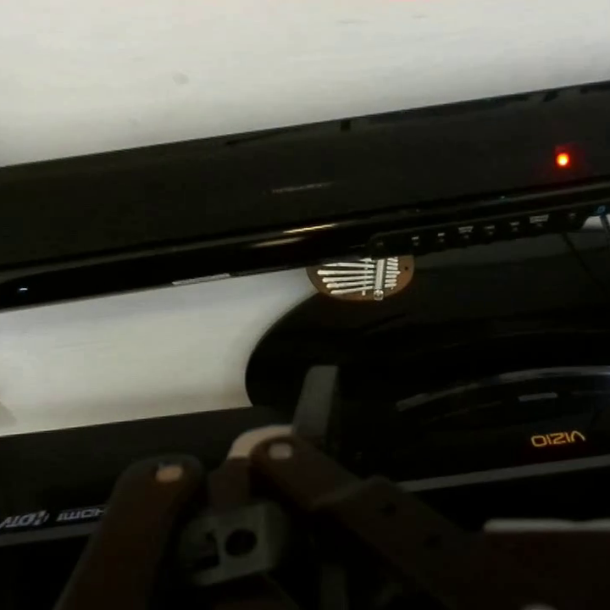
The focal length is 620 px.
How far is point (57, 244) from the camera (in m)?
0.310
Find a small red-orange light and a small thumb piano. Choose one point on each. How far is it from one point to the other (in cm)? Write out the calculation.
Small red-orange light: at (562, 158), depth: about 31.6 cm
Small thumb piano: at (359, 280), depth: about 39.3 cm
Difference across the image: about 12.2 cm
Depth difference = 39.3 - 31.6 = 7.7 cm
Straight-line distance = sqrt(difference across the image^2 + depth difference^2) = sqrt(12.2^2 + 7.7^2) = 14.4 cm
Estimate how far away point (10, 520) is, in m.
0.366
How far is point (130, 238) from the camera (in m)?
0.305
